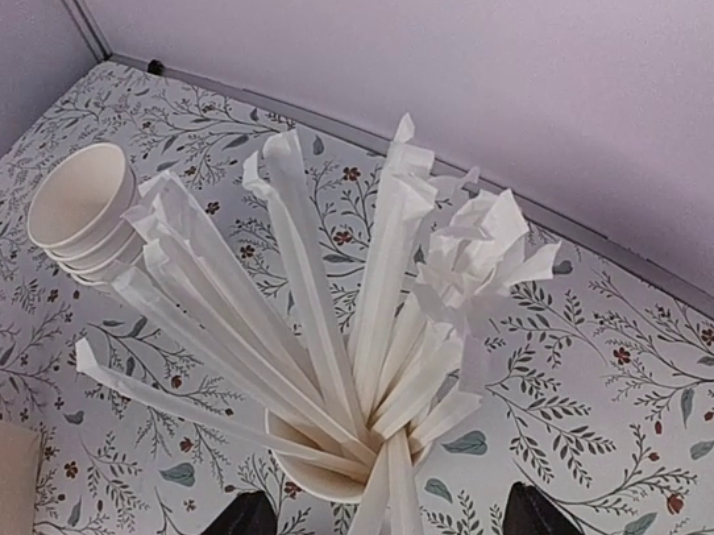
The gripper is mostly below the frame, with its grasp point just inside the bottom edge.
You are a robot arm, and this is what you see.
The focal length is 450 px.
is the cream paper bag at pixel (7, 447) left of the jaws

yes

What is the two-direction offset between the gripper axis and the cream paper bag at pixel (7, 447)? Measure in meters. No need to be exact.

left by 0.33; down by 0.16

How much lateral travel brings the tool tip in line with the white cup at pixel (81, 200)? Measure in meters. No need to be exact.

left by 0.23

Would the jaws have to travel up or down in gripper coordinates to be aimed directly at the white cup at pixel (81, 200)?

up

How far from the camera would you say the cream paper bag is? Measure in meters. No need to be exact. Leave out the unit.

0.28

